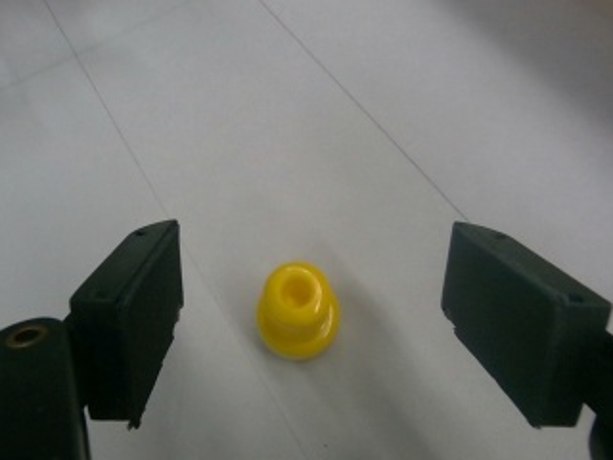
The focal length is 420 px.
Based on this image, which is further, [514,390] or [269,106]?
[269,106]

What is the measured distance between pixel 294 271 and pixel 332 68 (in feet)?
0.379

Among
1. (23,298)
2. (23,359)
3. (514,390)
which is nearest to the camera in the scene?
(23,359)

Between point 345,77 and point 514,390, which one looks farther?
point 345,77

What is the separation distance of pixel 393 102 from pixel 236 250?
0.092m

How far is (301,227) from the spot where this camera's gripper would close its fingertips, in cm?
4.4

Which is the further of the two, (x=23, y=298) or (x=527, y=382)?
(x=23, y=298)

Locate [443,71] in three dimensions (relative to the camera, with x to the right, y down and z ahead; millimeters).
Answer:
(59, -69, 186)

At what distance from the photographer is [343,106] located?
0.587 feet

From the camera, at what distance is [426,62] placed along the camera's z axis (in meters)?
0.188

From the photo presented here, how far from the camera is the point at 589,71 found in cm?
18.5

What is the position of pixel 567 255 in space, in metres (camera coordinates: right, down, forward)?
(0.090, 0.009, 0.151)

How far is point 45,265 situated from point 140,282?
0.103 m

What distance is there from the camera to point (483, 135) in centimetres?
17.2

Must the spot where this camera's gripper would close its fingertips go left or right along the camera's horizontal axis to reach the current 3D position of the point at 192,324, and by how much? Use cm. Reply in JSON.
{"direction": "left", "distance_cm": 4.0}

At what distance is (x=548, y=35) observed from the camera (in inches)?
7.64

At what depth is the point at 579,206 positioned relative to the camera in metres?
0.159

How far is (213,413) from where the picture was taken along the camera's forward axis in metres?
0.130

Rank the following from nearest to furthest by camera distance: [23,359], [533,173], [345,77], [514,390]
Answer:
[23,359], [514,390], [533,173], [345,77]

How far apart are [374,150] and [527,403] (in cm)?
11.3

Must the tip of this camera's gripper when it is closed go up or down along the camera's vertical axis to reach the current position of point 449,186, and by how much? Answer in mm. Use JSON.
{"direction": "up", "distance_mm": 23}

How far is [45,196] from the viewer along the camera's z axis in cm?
16.0

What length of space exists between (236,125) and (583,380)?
0.145 m

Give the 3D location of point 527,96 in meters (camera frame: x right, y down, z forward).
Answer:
(0.092, -0.056, 0.180)

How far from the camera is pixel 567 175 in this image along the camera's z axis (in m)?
0.164

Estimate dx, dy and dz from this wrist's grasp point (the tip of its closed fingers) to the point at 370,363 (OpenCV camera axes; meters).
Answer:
(0.020, 0.037, 0.024)

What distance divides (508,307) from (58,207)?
159 mm
